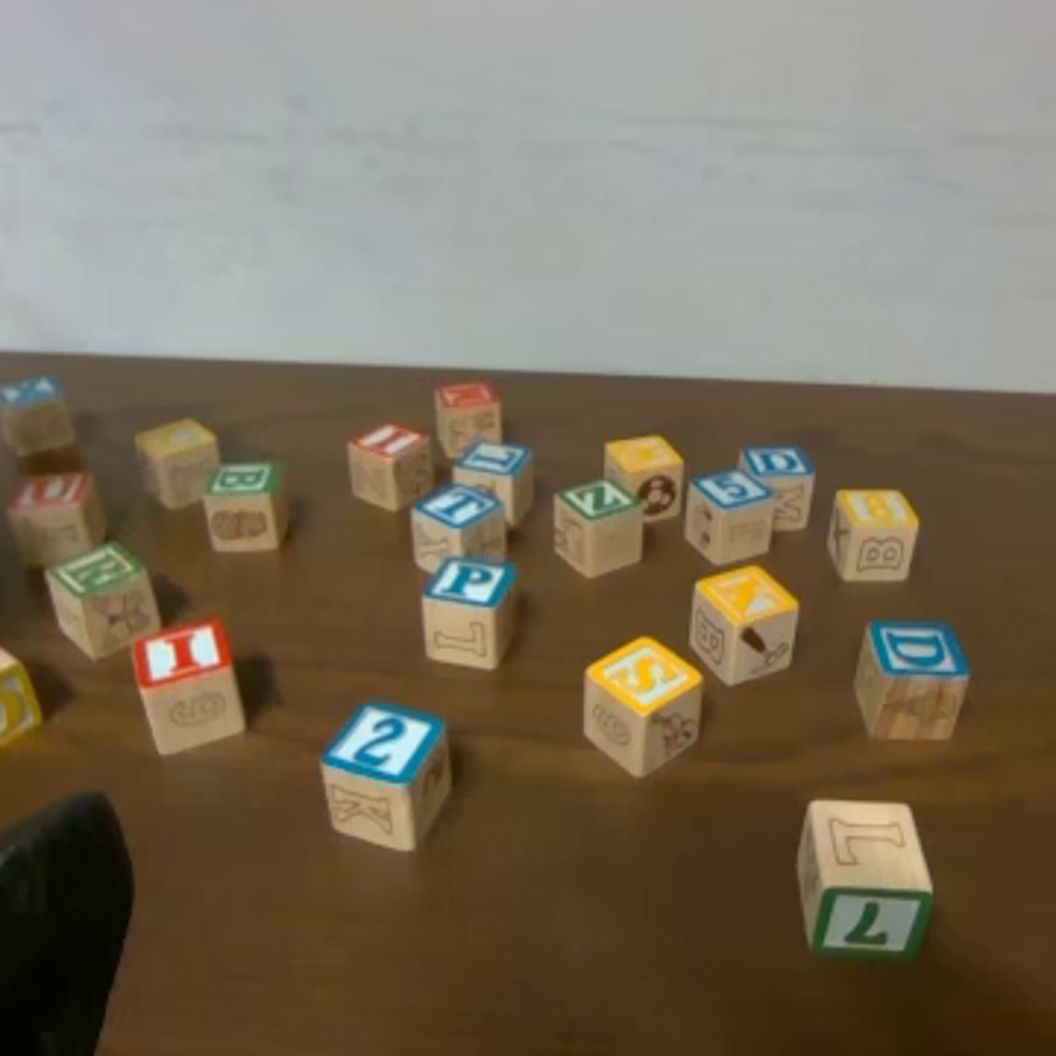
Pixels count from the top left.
> From the camera's view, a person staring at the yellow-faced cube near (640, 684) hears 'look at the green-edged block near (875, 919)'. Which way do they turn, left or right?
right
> Scanning the image column by column from right to left, which do you reach first, the yellow-faced cube near (640, 684) or the green-edged block near (875, 919)?
the green-edged block
> For a grab at the centre of this view, which way would the grab be too far relative to the green-lettered cube near (860, 852), left or right?
left
